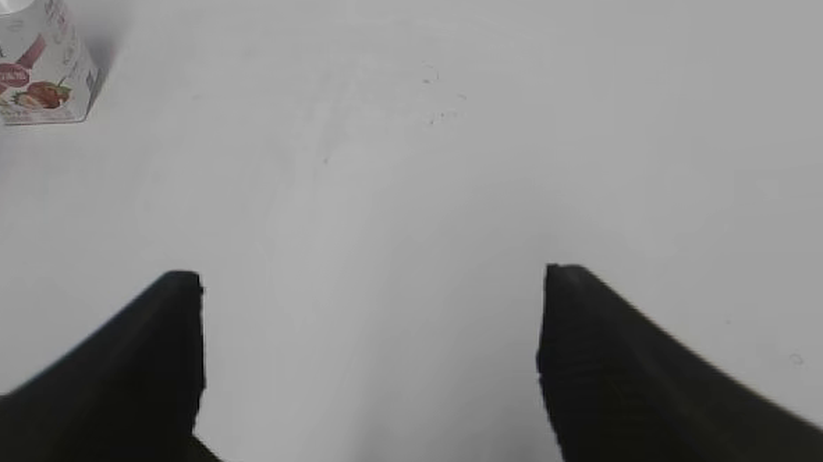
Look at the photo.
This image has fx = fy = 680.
left shift needed to align gripper with the bottle?
Options: Yes | No
Answer:
Yes
